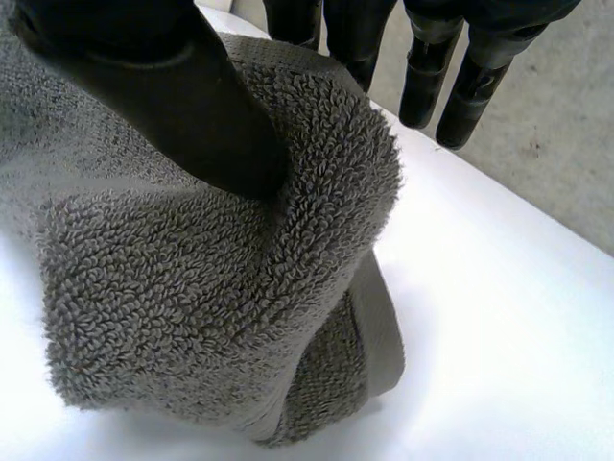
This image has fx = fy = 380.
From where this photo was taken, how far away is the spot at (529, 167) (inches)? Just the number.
23.6
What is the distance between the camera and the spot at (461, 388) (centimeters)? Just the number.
28.2
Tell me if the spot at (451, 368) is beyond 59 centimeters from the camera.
no
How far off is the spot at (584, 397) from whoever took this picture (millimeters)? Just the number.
311
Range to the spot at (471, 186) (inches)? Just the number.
22.7
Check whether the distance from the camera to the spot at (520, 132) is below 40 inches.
yes
